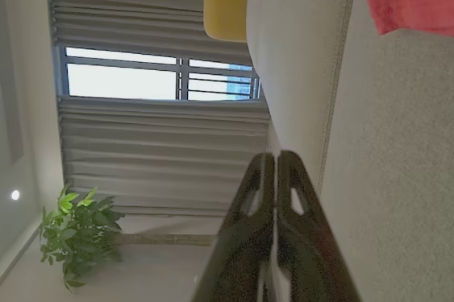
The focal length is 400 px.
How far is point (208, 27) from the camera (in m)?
2.81
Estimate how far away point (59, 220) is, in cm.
339.3
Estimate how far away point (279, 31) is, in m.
0.96
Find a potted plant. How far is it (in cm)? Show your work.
Pixel: (79, 230)
Edges: (42, 257), (112, 209)
Apparent size = sqrt((112 - 42)^2 + (257 - 209)^2) = 85 px
True size ≈ 69.5 cm
Depth = focal length * true size / apparent size = 400 * 69.5 / 85 = 327.1 cm
